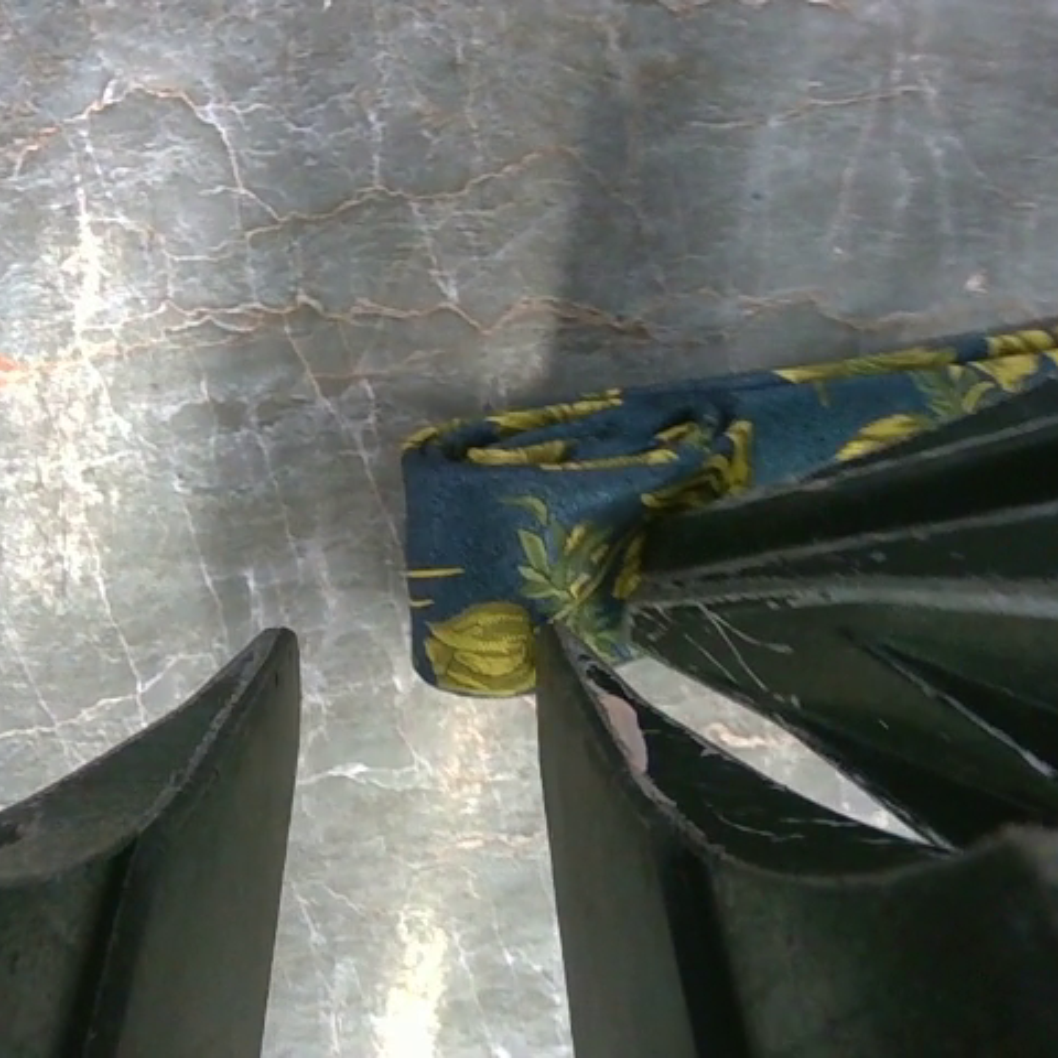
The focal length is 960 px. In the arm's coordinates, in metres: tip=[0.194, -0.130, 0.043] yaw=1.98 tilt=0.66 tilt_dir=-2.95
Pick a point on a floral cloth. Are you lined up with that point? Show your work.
Floral cloth: pixel (538, 483)
Going straight down, the gripper lands at: (408, 636)
Error right in the image ~ 0.019 m
Error up in the image ~ 0.027 m
Image right, in the arm's axes = (cos(yaw), sin(yaw)) = (cos(1.98), sin(1.98)) = (-0.398, 0.917)
Image up, in the arm's axes = (-sin(yaw), cos(yaw)) = (-0.917, -0.398)
Move = error right * image right + error up * image up = 0.019 * (-0.398, 0.917) + 0.027 * (-0.917, -0.398) = (-0.032, 0.007) m
Target = tip + move = (0.194, -0.130) + (-0.032, 0.007) = (0.162, -0.123) m
Distance to move = sqrt((-0.032)**2 + 0.007**2) = 0.033 m
Lined up (within 0.02 m)? 0.033 >= 0.02, so no
